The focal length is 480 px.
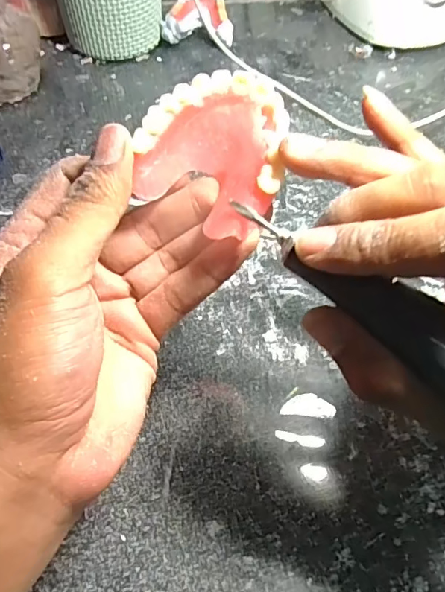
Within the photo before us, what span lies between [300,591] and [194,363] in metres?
0.121

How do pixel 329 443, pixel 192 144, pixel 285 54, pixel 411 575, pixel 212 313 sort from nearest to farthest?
pixel 192 144 < pixel 411 575 < pixel 329 443 < pixel 212 313 < pixel 285 54

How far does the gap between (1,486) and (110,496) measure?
95 mm

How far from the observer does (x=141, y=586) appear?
208 mm

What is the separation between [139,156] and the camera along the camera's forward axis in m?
0.178

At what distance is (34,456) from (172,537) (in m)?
0.101

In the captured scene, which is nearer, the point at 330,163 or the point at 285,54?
the point at 330,163

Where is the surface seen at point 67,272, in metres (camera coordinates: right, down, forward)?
(-0.049, -0.007, 0.154)

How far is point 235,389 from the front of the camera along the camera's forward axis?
0.855 feet

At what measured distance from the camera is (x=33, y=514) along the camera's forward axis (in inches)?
6.02

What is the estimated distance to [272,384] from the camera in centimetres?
26.3

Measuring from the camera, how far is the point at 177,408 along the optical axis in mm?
254

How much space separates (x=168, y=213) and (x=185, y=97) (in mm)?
44

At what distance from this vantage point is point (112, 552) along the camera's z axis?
0.215 metres

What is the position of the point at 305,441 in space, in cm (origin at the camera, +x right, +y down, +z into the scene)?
(4.2, 7.4, 24.5)

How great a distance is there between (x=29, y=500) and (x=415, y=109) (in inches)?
16.16

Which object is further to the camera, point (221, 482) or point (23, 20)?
point (23, 20)

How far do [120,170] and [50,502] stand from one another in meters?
0.116

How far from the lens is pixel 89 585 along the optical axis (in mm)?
207

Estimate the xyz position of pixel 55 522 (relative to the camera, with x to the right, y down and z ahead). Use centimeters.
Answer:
(-5.6, 7.6, 16.2)

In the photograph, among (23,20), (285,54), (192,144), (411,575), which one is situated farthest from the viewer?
(285,54)

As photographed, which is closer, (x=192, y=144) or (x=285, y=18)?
(x=192, y=144)

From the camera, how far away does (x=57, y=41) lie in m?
0.453
